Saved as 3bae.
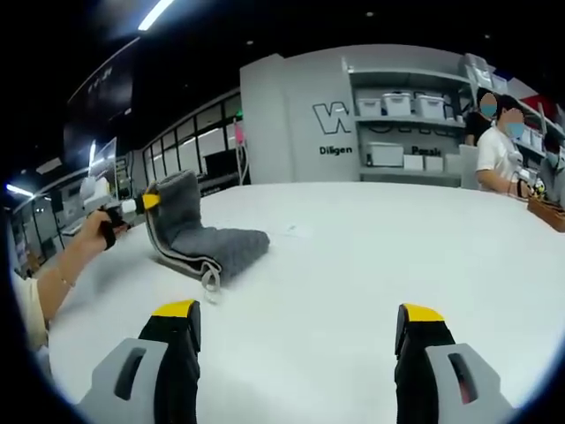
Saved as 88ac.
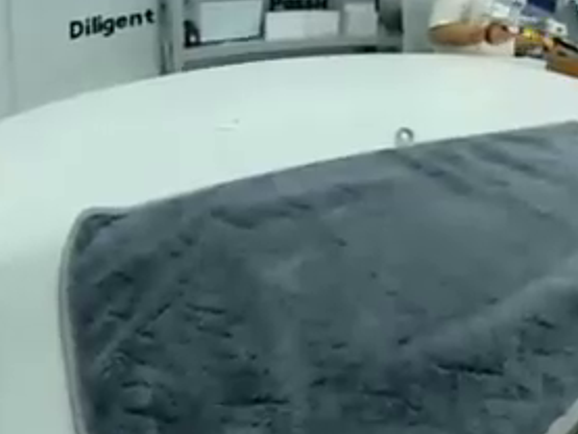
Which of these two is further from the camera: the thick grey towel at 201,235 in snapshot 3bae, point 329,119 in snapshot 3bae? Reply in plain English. The farther one is point 329,119 in snapshot 3bae.
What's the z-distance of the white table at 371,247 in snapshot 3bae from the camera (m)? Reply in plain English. Approximately 0.30m.
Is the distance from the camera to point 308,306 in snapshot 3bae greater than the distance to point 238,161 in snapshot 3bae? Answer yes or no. no
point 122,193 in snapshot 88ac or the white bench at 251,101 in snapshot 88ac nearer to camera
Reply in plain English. Point 122,193 in snapshot 88ac sits closer.
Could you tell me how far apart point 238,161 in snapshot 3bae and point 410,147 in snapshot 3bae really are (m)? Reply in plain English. Close to 2.47m.
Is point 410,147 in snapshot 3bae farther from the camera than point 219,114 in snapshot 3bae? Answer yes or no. no
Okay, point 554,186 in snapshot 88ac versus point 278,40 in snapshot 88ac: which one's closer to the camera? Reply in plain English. Looks like point 554,186 in snapshot 88ac.
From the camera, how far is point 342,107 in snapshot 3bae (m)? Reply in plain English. About 2.14m from the camera.
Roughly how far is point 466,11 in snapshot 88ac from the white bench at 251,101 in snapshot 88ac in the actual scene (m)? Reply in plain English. Approximately 1.20m.
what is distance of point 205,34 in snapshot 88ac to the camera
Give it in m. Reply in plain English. 2.29m.
